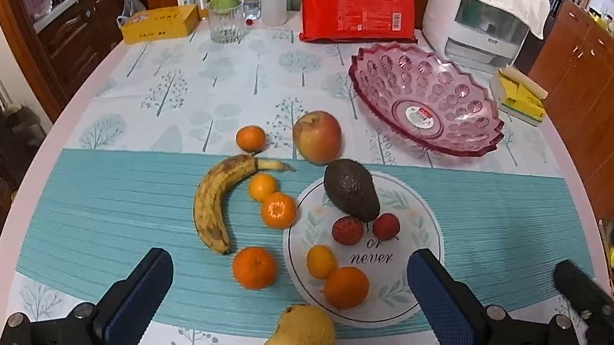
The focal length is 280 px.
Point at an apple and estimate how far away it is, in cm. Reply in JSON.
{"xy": [317, 136], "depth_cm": 34.5}
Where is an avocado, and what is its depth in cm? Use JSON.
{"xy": [352, 189], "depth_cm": 30.9}
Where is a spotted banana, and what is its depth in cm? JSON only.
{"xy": [215, 203], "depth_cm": 31.3}
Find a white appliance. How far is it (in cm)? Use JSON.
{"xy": [481, 8], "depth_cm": 43.9}
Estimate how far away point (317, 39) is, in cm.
57.1
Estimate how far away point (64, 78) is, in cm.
104.8
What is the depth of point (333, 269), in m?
0.278
